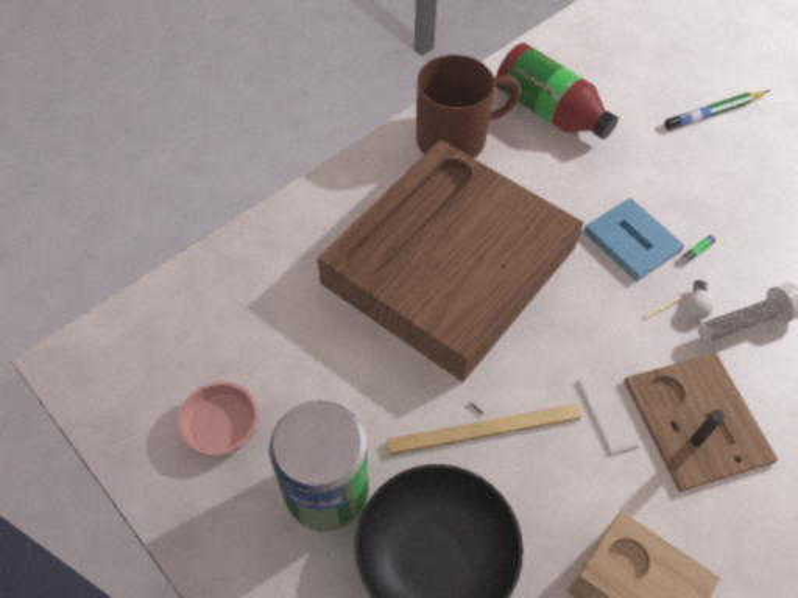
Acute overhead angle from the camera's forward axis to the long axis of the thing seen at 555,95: 47°
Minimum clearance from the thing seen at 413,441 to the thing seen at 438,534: 0.034 m
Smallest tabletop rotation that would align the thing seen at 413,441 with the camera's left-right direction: 12°
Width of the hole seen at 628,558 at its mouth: 0.032 m
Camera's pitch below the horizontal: 58°
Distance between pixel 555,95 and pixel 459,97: 0.110 m
